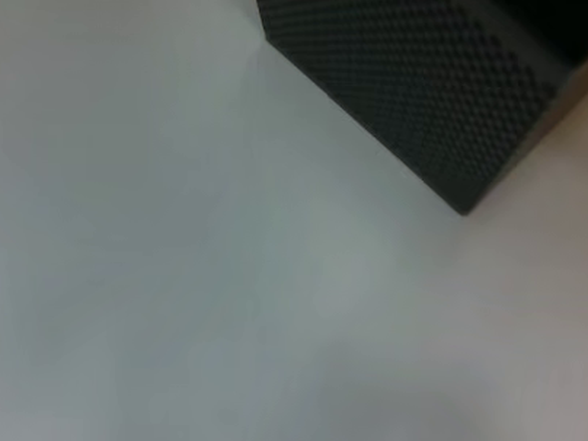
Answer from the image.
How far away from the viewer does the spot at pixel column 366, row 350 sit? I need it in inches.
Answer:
8.7
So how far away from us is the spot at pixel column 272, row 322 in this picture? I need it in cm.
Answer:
22.4
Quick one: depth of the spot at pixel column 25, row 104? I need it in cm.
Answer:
23.8
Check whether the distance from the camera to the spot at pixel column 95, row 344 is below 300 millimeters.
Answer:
Yep
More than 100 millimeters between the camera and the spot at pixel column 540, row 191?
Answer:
Yep
